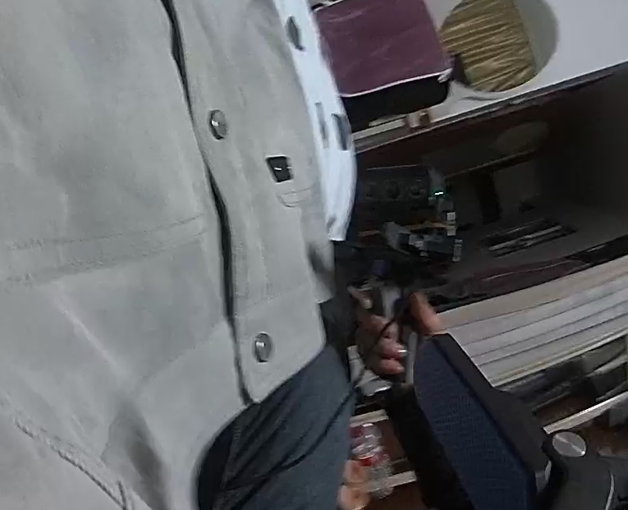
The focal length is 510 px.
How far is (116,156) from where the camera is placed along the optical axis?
6.02 inches

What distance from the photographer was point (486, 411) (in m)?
0.092

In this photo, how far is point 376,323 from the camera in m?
0.526

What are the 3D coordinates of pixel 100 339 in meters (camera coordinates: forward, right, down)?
(0.133, -0.059, 0.025)

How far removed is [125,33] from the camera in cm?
17.3

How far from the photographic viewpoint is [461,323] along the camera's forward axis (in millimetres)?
2276

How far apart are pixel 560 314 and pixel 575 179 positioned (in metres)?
2.077

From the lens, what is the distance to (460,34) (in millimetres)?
1855

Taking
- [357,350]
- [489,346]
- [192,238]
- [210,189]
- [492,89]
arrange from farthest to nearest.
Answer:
[489,346] > [492,89] > [357,350] > [210,189] > [192,238]

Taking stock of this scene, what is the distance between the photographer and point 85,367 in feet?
0.403

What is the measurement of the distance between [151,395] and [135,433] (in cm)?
1.7

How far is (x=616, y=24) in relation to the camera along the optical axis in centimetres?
176.0

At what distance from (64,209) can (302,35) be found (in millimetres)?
684

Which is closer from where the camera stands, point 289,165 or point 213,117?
point 213,117

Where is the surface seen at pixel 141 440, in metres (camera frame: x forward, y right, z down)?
(0.142, -0.050, 0.058)

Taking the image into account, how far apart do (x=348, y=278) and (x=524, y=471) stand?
0.451m

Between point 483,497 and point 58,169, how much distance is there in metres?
0.128

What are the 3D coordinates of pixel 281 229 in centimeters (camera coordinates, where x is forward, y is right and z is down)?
(31.2, -2.0, -1.6)

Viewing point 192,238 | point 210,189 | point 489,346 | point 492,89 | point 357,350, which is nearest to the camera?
point 192,238

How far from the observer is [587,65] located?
1820 mm

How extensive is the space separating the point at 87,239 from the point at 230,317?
0.346ft

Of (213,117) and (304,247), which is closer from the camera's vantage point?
(213,117)

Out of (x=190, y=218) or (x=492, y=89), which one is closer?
(x=190, y=218)
